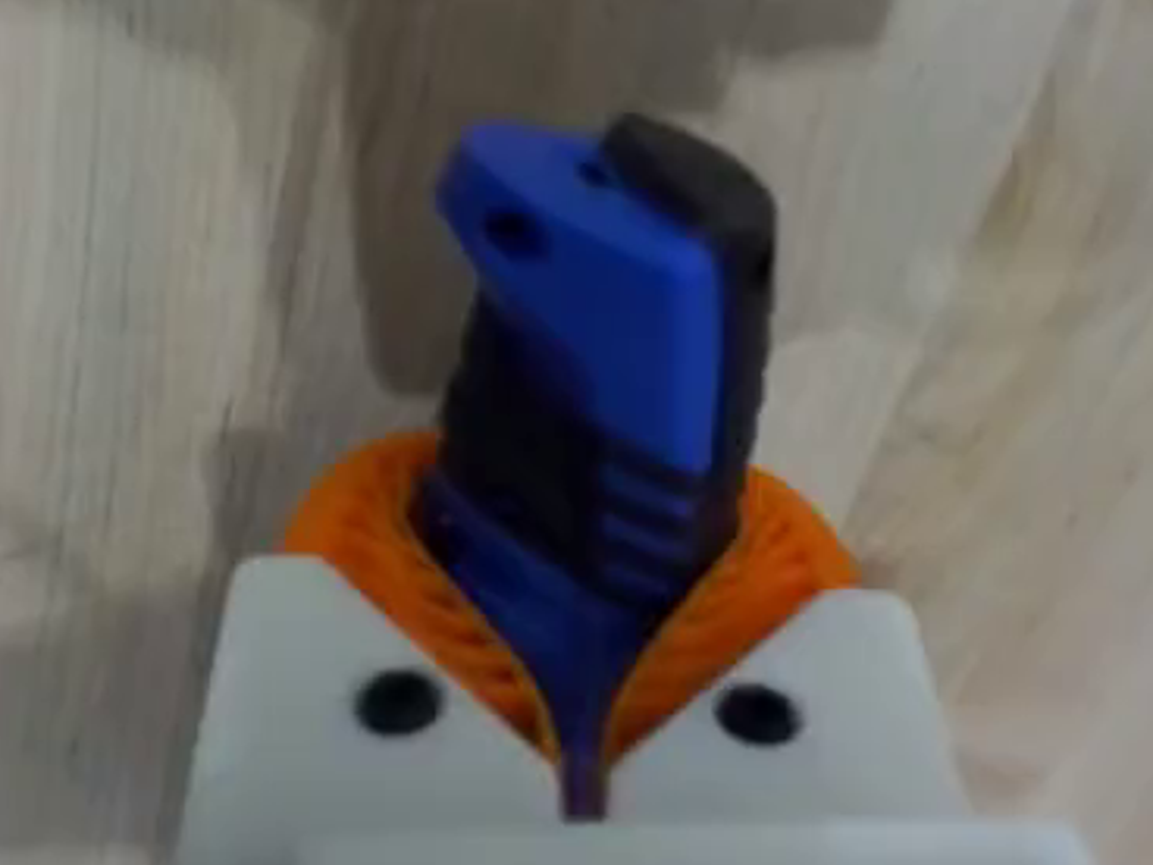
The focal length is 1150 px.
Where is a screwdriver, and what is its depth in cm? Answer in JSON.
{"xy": [599, 383], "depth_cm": 16.2}
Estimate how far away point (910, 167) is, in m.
0.23
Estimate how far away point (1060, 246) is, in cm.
24.3
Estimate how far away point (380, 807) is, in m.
0.13
